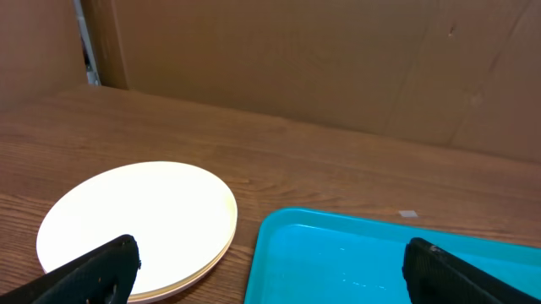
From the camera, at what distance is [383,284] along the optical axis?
278 mm

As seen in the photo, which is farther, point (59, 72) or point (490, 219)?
point (59, 72)

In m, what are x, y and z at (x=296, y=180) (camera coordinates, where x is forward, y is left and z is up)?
(0.420, -0.036, -0.042)

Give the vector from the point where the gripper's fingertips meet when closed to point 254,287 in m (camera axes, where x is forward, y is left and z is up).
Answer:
(0.151, 0.015, -0.088)

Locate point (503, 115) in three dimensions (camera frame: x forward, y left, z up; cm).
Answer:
(54.6, -46.4, 7.5)

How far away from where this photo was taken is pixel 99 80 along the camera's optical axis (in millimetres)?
759

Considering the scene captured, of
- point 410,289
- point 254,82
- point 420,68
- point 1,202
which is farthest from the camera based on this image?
point 254,82

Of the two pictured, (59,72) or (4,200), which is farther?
(59,72)

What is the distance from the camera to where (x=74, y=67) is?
2.090ft

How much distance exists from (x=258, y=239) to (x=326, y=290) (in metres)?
0.084

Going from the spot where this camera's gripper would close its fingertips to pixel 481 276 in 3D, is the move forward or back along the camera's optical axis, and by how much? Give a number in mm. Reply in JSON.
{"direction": "back", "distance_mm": 29}

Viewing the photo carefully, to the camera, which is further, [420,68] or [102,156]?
[420,68]

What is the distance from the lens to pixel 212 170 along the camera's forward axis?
41.5cm

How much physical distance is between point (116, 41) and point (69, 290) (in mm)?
748

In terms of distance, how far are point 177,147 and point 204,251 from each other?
226mm

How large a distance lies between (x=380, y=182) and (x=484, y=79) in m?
0.304

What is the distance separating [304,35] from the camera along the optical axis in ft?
1.759

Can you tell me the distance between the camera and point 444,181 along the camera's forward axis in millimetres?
475

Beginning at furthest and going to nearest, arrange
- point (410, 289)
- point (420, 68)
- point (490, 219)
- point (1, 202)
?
point (420, 68)
point (490, 219)
point (1, 202)
point (410, 289)

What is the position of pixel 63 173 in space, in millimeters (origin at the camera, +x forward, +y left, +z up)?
(363, 279, -28)

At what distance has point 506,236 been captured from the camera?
37.1 cm

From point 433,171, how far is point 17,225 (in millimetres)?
604

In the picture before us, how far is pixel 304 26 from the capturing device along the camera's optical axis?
1.732ft

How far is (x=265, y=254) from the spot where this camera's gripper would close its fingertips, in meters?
0.205

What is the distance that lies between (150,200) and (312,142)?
12.36 inches

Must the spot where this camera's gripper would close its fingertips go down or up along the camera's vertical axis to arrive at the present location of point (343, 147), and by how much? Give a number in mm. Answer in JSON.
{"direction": "up", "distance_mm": 44}

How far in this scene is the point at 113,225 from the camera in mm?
296
